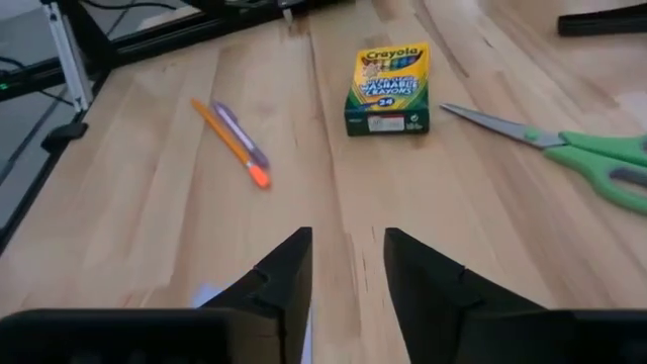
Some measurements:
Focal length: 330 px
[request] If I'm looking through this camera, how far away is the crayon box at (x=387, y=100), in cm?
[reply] Roughly 28.1 cm.
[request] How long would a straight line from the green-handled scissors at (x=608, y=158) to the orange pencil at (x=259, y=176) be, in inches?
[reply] Around 10.1 in, point to point.
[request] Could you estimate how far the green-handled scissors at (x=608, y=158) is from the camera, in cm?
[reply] Roughly 21.7 cm.
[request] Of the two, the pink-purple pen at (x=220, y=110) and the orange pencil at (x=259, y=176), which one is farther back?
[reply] The pink-purple pen is deeper.
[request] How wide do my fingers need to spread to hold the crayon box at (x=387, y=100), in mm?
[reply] Somewhere near 68 mm.
